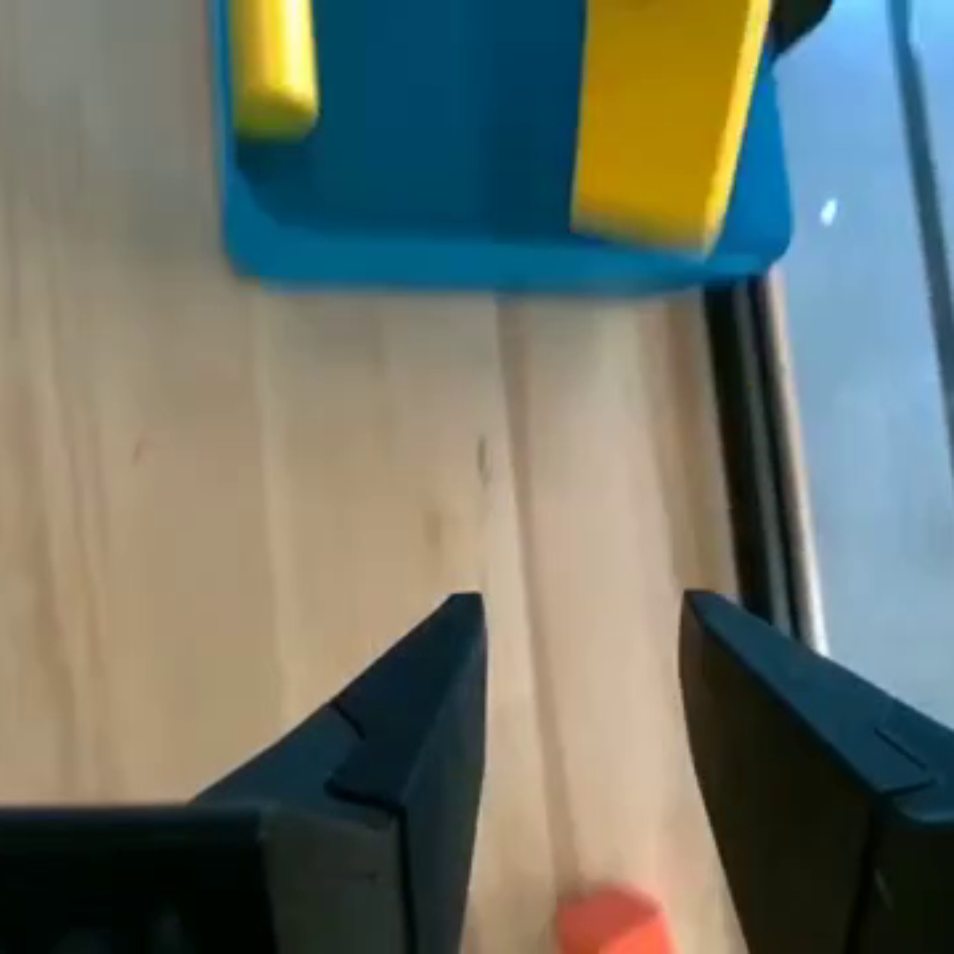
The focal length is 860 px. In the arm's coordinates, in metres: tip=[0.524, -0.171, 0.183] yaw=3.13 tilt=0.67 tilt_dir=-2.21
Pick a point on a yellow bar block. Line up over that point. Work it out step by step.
Yellow bar block: pixel (290, 120)
Spot straight below the gripper: (295, 624)
Error right in the image ≈ -0.015 m
Error up in the image ≈ 0.159 m
Image right, in the arm's axes = (cos(yaw), sin(yaw)) = (cos(3.13), sin(3.13)) = (-1.000, 0.012)
Image up, in the arm's axes = (-sin(yaw), cos(yaw)) = (-0.012, -1.000)
Move = error right * image right + error up * image up = -0.015 * (-1.000, 0.012) + 0.159 * (-0.012, -1.000) = (0.013, -0.159) m
Goal = tip + move = (0.524, -0.171) + (0.013, -0.159) = (0.537, -0.330) m
Length of the move = sqrt(0.013^2 + (-0.159)^2) = 0.160 m
Already lined up (within 0.02 m)? 0.160 >= 0.02, so no
